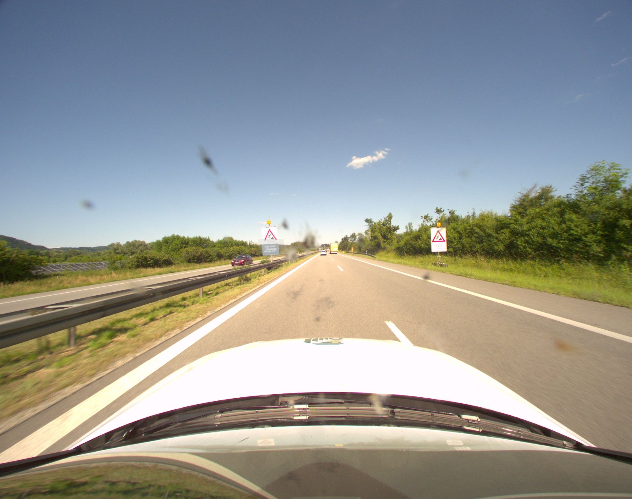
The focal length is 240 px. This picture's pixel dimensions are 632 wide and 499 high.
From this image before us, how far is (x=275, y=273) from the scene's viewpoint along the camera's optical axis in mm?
15256

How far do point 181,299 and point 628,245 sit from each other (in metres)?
16.5

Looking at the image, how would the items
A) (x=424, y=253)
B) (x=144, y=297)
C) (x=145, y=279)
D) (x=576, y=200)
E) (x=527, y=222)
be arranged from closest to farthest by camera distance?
(x=144, y=297)
(x=576, y=200)
(x=527, y=222)
(x=145, y=279)
(x=424, y=253)

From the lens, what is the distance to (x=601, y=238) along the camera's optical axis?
405 inches

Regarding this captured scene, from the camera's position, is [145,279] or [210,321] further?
[145,279]

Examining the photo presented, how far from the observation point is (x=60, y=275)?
23241mm

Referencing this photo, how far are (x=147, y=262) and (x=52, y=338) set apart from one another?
3590 cm

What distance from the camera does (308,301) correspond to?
22.7 ft

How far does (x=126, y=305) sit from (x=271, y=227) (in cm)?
1482

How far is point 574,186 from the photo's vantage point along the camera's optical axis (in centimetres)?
1219

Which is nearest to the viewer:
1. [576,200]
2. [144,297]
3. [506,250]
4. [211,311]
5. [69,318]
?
[69,318]

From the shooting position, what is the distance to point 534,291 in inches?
317

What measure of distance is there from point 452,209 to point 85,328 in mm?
35019

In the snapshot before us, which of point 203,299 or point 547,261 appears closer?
point 203,299

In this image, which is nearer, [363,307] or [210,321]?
[210,321]

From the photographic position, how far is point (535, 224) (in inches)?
528

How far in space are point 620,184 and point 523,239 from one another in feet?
14.3

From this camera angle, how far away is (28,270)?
20892mm

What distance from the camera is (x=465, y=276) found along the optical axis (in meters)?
12.7

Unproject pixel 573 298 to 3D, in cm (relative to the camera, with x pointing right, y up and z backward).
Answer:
(736, -145, -689)

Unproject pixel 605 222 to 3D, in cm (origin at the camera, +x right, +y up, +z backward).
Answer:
(1271, 111, -1053)

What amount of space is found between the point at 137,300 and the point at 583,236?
657 inches

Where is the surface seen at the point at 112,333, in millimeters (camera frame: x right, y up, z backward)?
(-3722, -1509, -4228)
